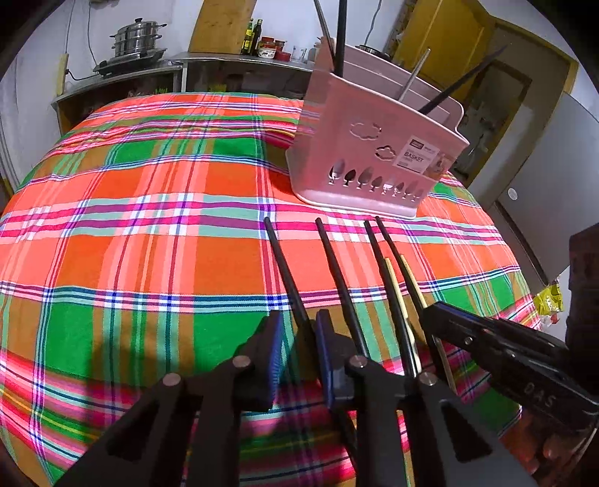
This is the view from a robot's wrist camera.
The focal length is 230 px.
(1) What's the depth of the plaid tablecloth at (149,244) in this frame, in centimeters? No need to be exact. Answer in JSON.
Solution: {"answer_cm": 13}
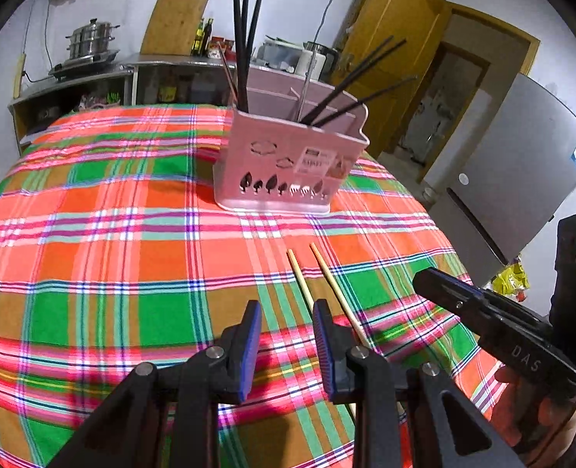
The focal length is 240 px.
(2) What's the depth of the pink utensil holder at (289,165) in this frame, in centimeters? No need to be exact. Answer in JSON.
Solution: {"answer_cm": 23}
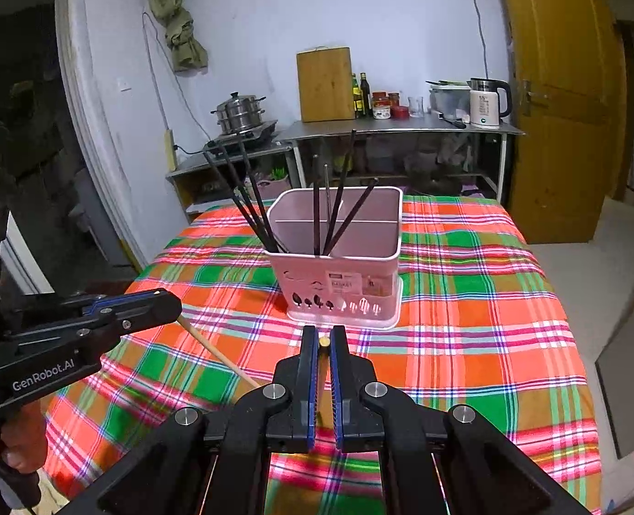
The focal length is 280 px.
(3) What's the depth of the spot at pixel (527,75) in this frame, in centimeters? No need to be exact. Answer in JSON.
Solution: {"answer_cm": 85}
